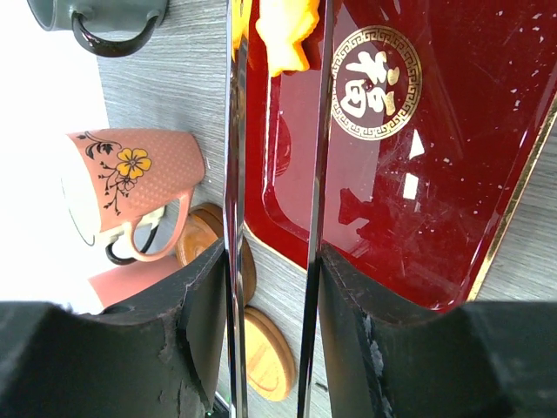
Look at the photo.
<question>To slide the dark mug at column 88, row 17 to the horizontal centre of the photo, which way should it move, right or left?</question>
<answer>right</answer>
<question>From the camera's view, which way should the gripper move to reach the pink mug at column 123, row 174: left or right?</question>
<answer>left</answer>
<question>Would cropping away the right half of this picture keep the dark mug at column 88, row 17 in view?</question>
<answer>yes</answer>
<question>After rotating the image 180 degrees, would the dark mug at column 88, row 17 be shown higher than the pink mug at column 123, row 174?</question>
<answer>no</answer>
